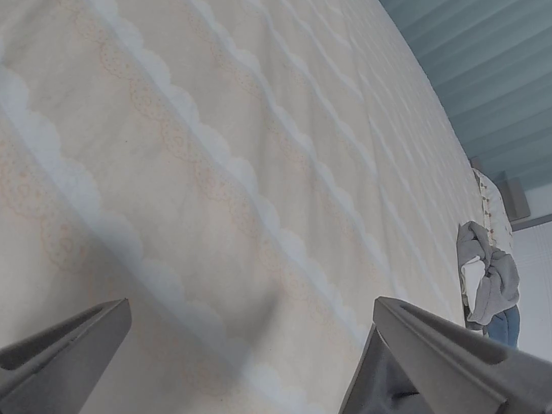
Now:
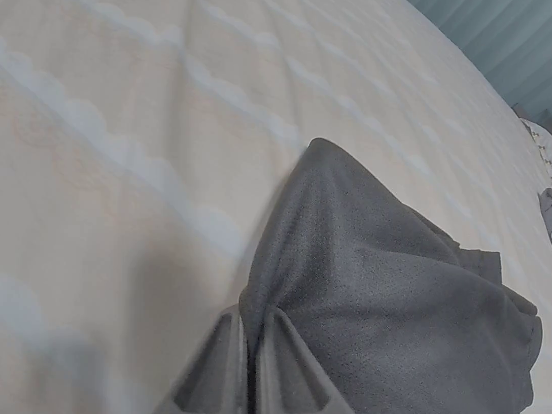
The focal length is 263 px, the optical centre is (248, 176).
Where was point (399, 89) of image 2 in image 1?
[280, 17]
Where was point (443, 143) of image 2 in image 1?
[312, 78]
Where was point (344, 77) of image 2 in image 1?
out of view
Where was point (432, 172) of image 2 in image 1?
[262, 77]
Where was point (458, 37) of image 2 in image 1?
[434, 74]
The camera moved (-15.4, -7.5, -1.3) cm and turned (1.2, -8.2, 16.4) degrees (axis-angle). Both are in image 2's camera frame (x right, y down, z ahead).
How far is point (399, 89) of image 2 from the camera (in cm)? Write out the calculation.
In image 1: (280, 17)
Lens distortion: too large to triangulate
Depth by eye ≈ 27.2 cm
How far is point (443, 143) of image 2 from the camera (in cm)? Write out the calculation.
In image 1: (312, 78)
Lens distortion: too large to triangulate
Depth by eye ≈ 25.9 cm
